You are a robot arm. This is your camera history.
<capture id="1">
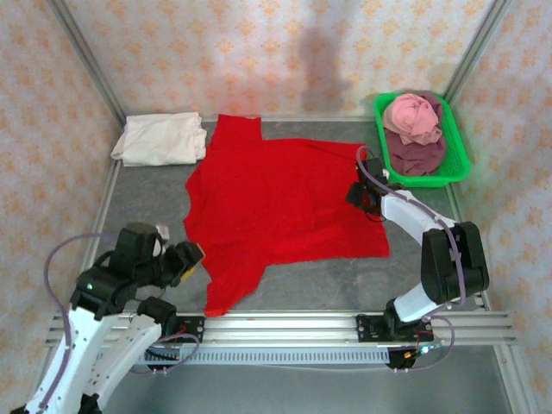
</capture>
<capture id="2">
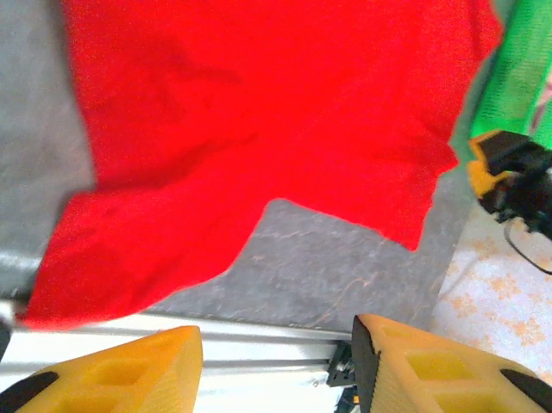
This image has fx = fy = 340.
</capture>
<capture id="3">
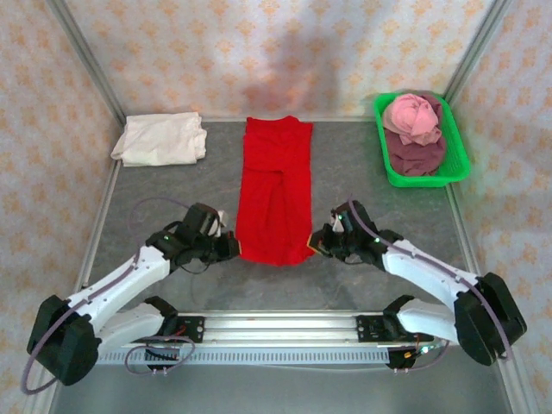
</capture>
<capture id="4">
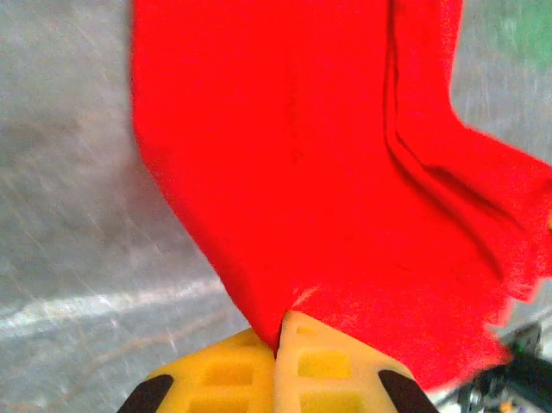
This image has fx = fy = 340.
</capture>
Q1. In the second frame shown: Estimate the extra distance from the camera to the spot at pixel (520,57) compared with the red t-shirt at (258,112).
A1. Roughly 0.303 metres.

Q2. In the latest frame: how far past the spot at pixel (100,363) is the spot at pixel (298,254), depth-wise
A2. Roughly 0.045 metres.

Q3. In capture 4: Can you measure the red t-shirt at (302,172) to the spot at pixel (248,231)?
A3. Roughly 0.047 metres.

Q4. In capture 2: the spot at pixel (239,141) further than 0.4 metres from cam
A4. Nope.

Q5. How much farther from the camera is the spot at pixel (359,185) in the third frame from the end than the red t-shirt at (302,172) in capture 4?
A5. 0.228 metres.

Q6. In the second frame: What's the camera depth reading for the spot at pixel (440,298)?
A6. Roughly 0.785 metres.

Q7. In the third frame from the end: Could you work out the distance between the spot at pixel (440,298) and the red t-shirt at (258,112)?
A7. Roughly 0.703 metres.

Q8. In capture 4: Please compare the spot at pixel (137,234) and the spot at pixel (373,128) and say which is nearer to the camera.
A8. The spot at pixel (137,234).

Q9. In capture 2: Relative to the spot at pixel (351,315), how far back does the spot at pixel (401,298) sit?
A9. Roughly 0.108 metres.

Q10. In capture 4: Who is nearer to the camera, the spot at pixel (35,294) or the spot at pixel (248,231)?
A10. The spot at pixel (35,294).

